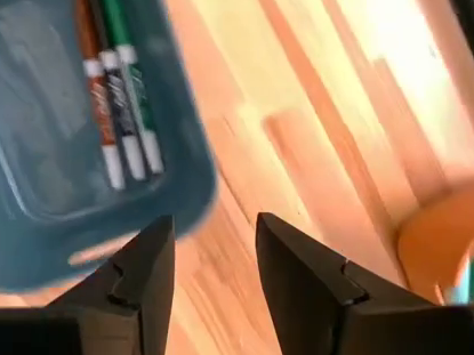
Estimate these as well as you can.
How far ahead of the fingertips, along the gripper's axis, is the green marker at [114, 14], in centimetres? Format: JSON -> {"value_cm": 17.2}
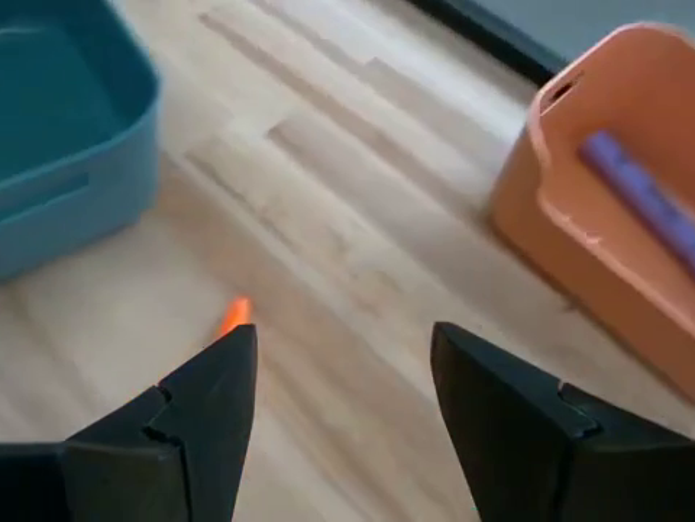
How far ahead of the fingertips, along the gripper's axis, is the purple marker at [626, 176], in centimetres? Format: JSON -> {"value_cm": 20.4}
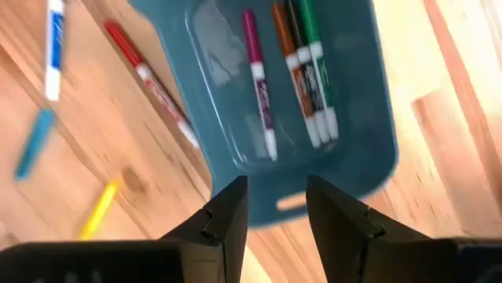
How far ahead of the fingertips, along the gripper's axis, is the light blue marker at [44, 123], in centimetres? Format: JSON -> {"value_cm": 14.2}
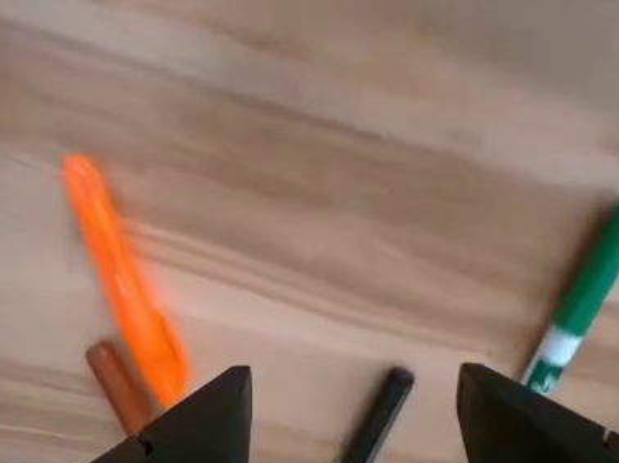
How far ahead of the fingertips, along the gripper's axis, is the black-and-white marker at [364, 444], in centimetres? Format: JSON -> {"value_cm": 7.4}
